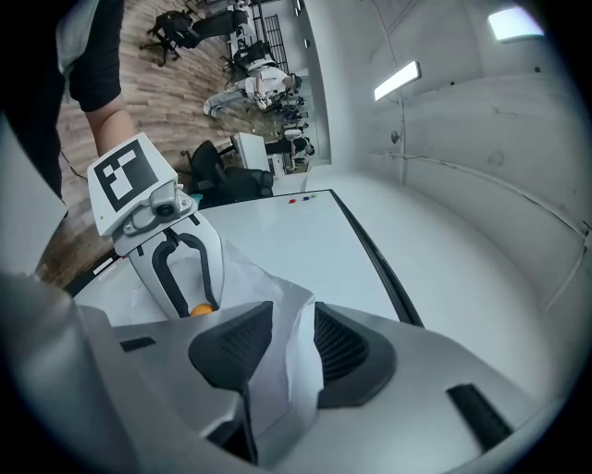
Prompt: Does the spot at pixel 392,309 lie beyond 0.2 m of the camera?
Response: No

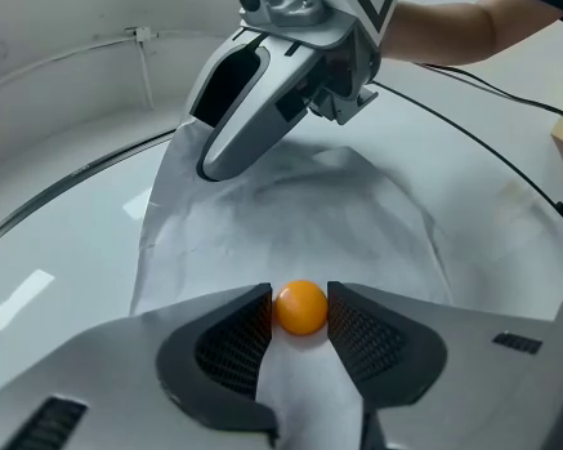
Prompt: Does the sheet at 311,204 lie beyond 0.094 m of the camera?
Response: Yes

